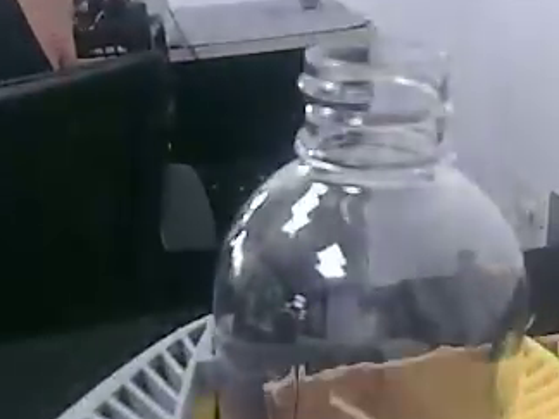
> For this image, determine the depth of the bottle at column 375, row 250.
Roughly 0.097 meters.
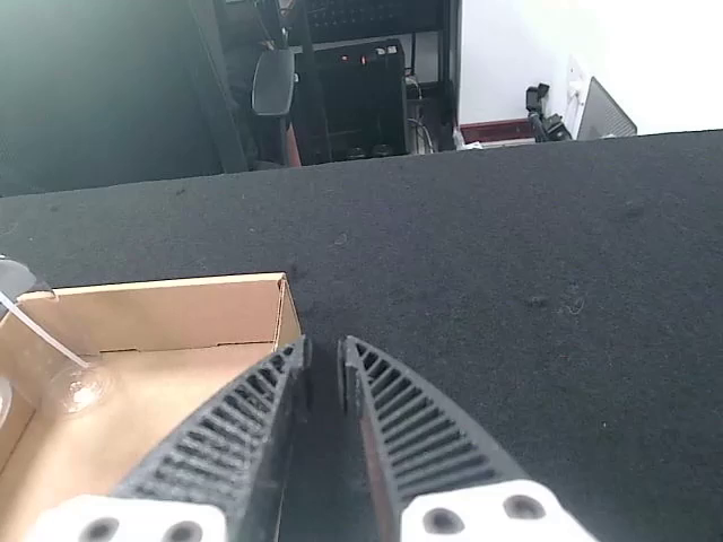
> For this image, determine the depth of pixel column 583, row 212.
Roughly 0.338 meters.
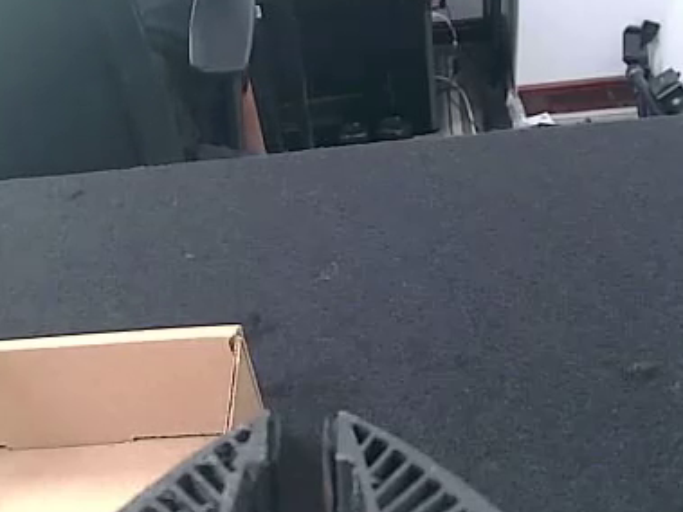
> For this image, determine the depth of the box at column 56, row 388.
Roughly 0.268 meters.
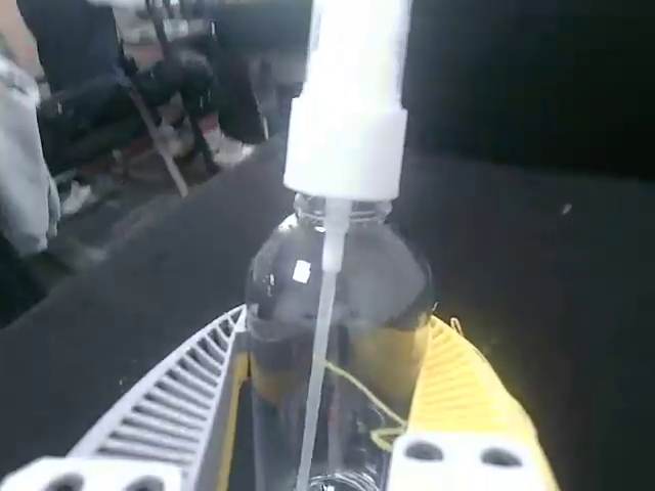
> For this image, determine the depth of pixel column 238, row 469.
Roughly 0.253 meters.
